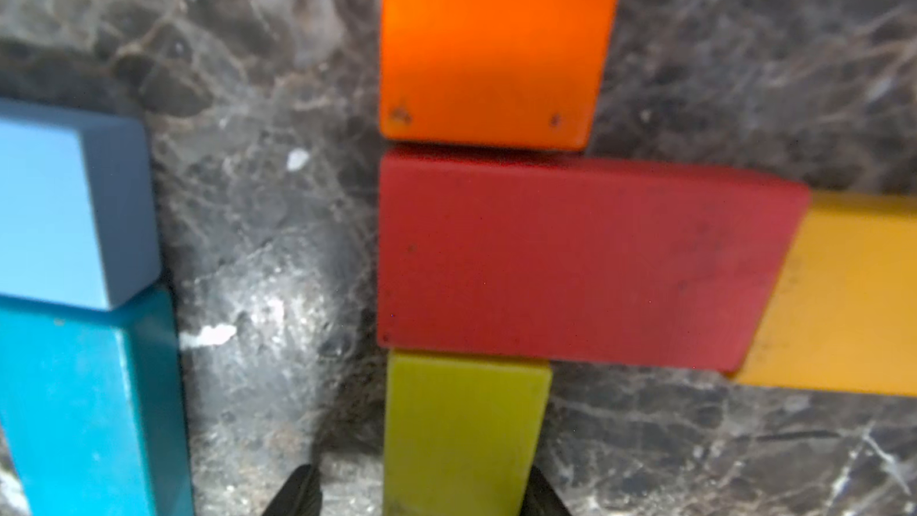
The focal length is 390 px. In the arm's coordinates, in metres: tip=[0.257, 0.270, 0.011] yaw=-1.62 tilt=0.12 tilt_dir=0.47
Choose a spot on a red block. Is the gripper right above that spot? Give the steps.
Red block: pixel (570, 258)
Spot straight below the gripper: (414, 478)
Error right in the image ≈ 0.024 m
Error up in the image ≈ 0.059 m
Image right, in the arm's axes = (cos(yaw), sin(yaw)) = (cos(-1.62), sin(-1.62)) = (-0.049, -0.999)
Image up, in the arm's axes = (-sin(yaw), cos(yaw)) = (0.999, -0.049)
Move = error right · image right + error up · image up = 0.024 · (-0.049, -0.999) + 0.059 · (0.999, -0.049) = (0.058, -0.027) m
Goal = tip + move = (0.257, 0.270) + (0.058, -0.027) = (0.315, 0.243) m
Distance to move = √(0.058² + (-0.027)²) = 0.064 m
Lined up (within 0.02 m)? 0.064 ≥ 0.02, so no
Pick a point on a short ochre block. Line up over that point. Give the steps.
Short ochre block: pixel (466, 408)
Spot straight below the gripper: (414, 478)
Error right in the image ≈ 0.010 m
Error up in the image ≈ 0.031 m
Image right, in the arm's axes = (cos(yaw), sin(yaw)) = (cos(-1.62), sin(-1.62)) = (-0.049, -0.999)
Image up, in the arm's axes = (-sin(yaw), cos(yaw)) = (0.999, -0.049)
Move = error right · image right + error up · image up = 0.010 · (-0.049, -0.999) + 0.031 · (0.999, -0.049) = (0.030, -0.012) m
Goal = tip + move = (0.257, 0.270) + (0.030, -0.012) = (0.287, 0.258) m
Distance to move = √(0.030² + (-0.012)²) = 0.032 m
Already lined up (within 0.02 m)? 0.032 ≥ 0.02, so no
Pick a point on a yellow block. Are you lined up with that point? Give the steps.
Yellow block: pixel (869, 321)
Spot straight below the gripper: (414, 478)
Error right in the image ≈ 0.073 m
Error up in the image ≈ 0.050 m
Image right, in the arm's axes = (cos(yaw), sin(yaw)) = (cos(-1.62), sin(-1.62)) = (-0.049, -0.999)
Image up, in the arm's axes = (-sin(yaw), cos(yaw)) = (0.999, -0.049)
Move = error right · image right + error up · image up = 0.073 · (-0.049, -0.999) + 0.050 · (0.999, -0.049) = (0.046, -0.075) m
Goal = tip + move = (0.257, 0.270) + (0.046, -0.075) = (0.303, 0.195) m
Distance to move = √(0.046² + (-0.075)²) = 0.088 m
Lined up (within 0.02 m)? 0.088 ≥ 0.02, so no
